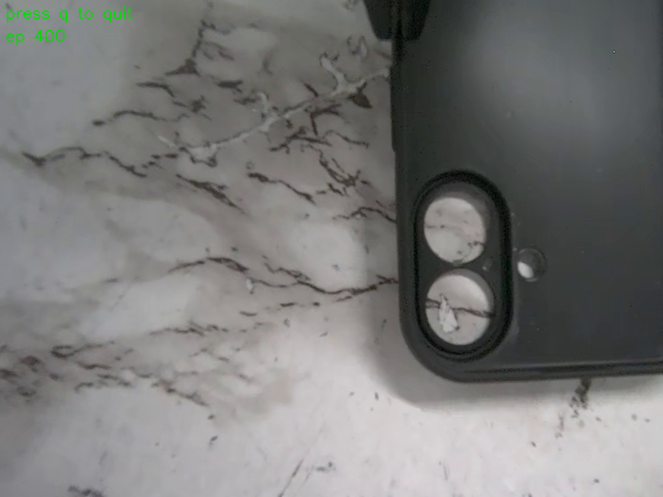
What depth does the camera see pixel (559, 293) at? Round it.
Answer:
0.10 meters
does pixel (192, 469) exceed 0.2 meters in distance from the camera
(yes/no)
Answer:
no
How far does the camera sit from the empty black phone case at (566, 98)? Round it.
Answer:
0.10 meters
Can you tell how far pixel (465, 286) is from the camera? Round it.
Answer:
0.10 meters
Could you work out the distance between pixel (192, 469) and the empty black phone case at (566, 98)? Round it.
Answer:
0.12 meters
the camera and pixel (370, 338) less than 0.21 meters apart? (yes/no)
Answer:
yes
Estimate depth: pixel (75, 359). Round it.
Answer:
0.11 meters
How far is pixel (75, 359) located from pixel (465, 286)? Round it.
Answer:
0.09 meters
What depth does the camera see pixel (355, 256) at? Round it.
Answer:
0.11 meters
